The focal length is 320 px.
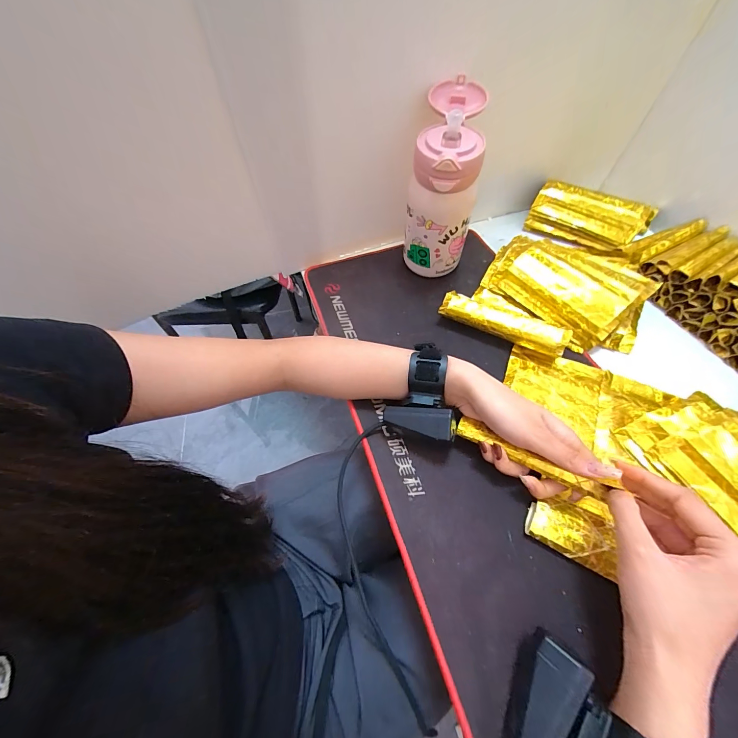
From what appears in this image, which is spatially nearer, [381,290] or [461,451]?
[461,451]

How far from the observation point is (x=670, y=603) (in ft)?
0.63

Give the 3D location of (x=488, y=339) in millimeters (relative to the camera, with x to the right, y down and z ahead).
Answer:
(155, -38, 408)

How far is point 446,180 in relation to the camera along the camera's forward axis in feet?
1.10

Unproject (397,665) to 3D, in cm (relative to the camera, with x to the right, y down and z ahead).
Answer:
(2.8, 29.0, 30.8)

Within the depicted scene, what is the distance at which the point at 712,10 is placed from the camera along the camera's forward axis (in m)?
0.38

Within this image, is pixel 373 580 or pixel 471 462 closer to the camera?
pixel 471 462

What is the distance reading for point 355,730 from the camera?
31.1 cm

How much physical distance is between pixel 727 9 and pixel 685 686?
69.2 centimetres

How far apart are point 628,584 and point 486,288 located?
0.35 meters

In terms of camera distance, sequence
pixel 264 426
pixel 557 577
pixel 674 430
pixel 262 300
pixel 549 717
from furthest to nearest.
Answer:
1. pixel 264 426
2. pixel 262 300
3. pixel 674 430
4. pixel 557 577
5. pixel 549 717

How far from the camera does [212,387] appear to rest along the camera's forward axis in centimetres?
29.4

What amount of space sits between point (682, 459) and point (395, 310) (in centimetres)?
33.8

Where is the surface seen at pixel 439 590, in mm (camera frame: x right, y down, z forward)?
(59, 185, 264)

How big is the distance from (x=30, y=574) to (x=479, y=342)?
42.5 cm

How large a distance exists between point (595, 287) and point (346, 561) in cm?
45.0

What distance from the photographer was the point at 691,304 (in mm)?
396

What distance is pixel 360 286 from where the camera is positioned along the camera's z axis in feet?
1.54

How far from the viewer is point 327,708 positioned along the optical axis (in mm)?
325

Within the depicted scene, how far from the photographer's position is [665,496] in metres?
0.23

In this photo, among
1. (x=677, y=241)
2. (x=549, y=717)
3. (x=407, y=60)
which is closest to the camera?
(x=549, y=717)

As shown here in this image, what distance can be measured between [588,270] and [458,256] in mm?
163

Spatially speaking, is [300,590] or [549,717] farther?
[300,590]
